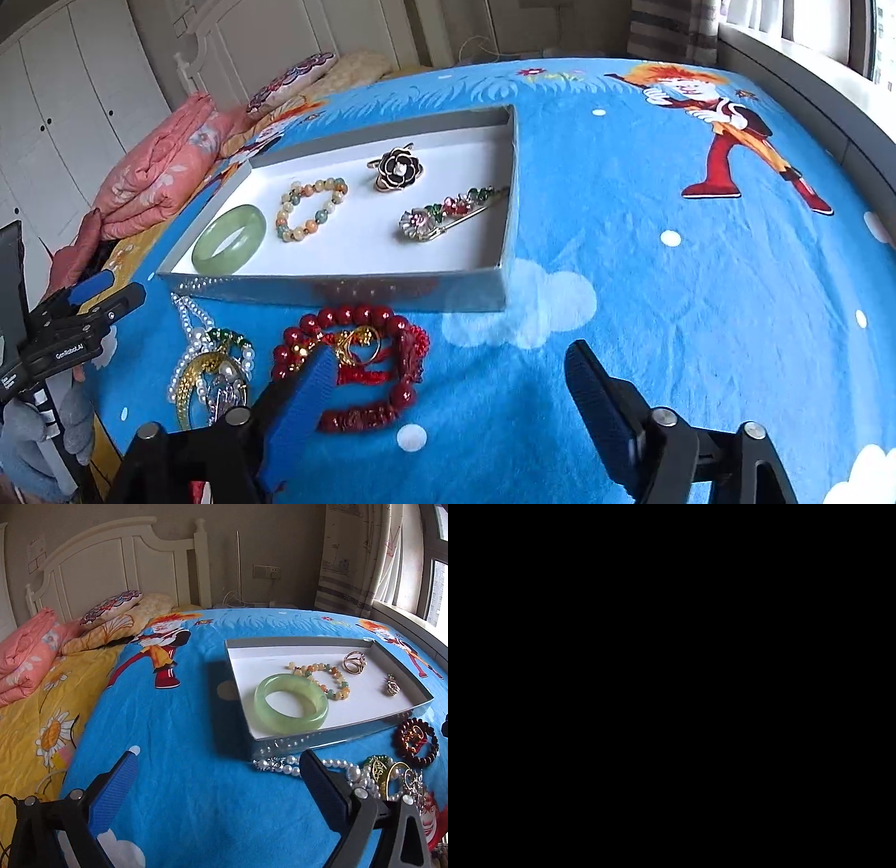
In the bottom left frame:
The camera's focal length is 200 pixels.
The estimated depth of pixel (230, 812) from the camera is 4.7 inches.
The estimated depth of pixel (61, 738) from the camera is 13.6 inches.
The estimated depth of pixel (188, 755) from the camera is 6.3 inches.
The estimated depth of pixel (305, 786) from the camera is 5.2 inches.
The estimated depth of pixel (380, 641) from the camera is 14.5 inches.
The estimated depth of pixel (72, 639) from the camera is 29.9 inches.
